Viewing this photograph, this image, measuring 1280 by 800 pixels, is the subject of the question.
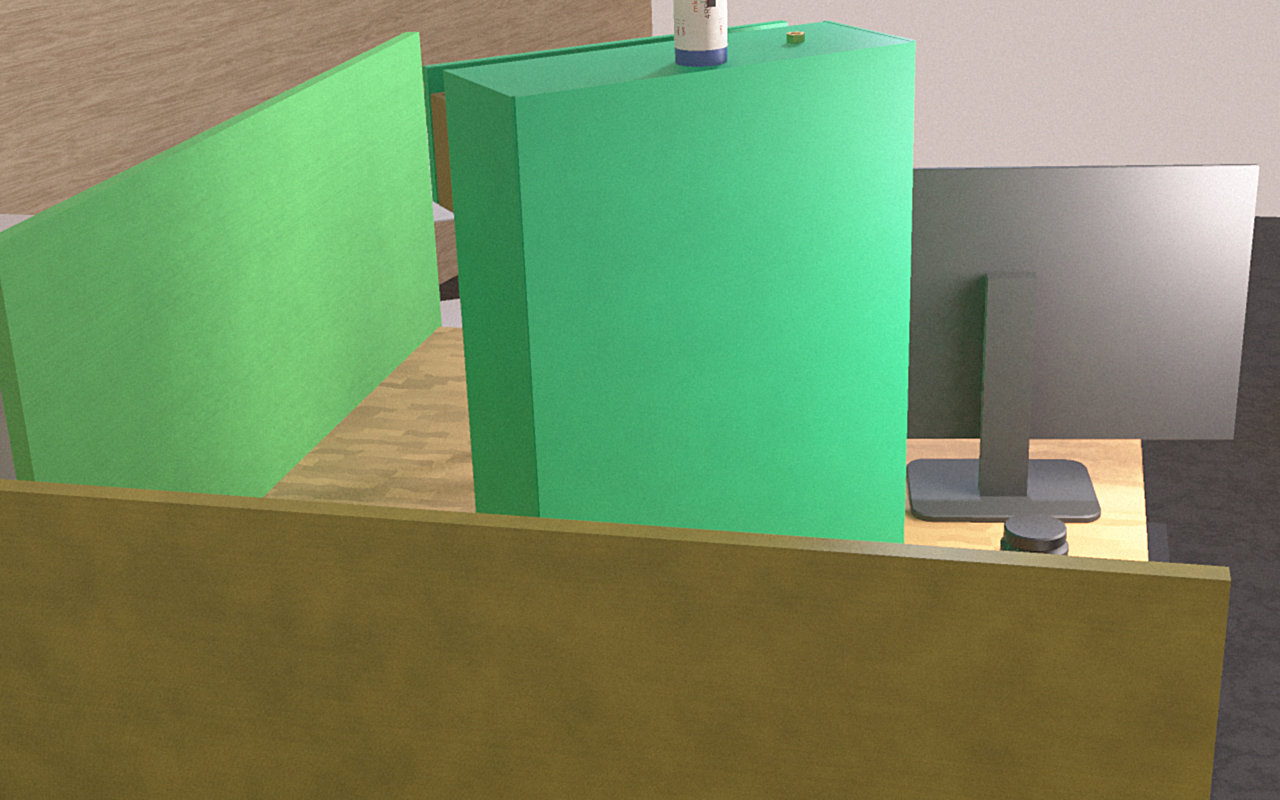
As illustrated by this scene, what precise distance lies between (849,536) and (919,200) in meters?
0.408

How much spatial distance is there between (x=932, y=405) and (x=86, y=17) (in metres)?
2.712

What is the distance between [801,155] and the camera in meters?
1.696

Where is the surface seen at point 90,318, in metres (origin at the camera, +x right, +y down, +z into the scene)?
(-0.553, -0.082, 1.792)

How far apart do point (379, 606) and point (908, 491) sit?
3.179ft

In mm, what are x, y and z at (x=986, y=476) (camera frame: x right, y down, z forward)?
(409, 90, 2103)

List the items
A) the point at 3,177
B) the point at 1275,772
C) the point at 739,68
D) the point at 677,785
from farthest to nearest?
the point at 3,177 > the point at 1275,772 > the point at 739,68 > the point at 677,785

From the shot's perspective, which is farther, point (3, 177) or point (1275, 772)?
point (3, 177)

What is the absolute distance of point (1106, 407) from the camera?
6.843 ft

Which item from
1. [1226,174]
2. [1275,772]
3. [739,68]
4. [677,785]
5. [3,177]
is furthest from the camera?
[3,177]

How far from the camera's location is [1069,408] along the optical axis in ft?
6.858

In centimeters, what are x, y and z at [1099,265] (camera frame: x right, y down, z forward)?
(52.3, -15.3, 202.4)

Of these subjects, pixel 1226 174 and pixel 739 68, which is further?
pixel 1226 174

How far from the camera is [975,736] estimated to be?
1.250m

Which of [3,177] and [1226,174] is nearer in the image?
[1226,174]

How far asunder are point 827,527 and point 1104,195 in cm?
50.6

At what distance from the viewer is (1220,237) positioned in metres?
2.000

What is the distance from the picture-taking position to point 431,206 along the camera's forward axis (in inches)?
107.63

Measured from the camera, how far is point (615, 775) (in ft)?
4.374

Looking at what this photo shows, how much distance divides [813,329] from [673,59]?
0.989 feet

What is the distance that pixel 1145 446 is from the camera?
4.209 metres

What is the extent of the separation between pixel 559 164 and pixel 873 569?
533 millimetres

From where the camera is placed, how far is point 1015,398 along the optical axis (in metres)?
2.064
